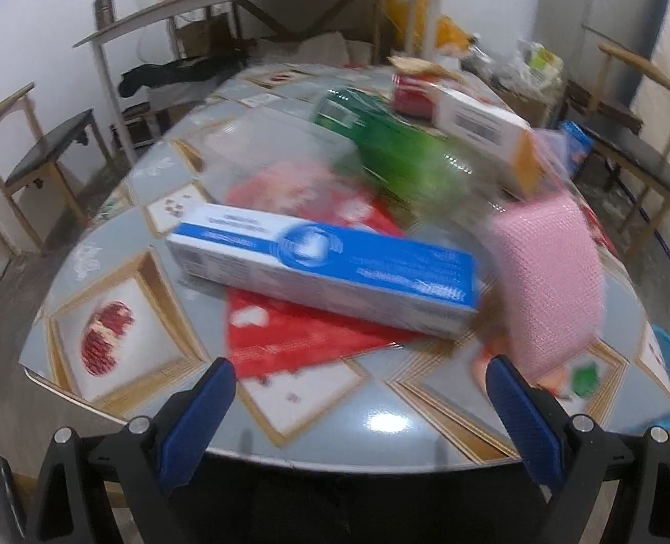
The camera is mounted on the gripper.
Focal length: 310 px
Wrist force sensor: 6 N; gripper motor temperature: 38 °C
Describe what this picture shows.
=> A gripper with blue pads reaches toward a round table with a patterned covering, which holds a blue and white box, a pink sponge-like item, a green bottle and some packaging, with chairs in the background.
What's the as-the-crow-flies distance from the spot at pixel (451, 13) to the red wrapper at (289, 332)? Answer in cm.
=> 223.2
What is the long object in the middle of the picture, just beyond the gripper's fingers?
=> It is a blue and white cardboard box.
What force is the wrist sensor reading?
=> The wrist force sensor reads 6 N.
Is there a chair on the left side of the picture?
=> Yes, there is.
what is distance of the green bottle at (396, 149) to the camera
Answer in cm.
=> 22.7
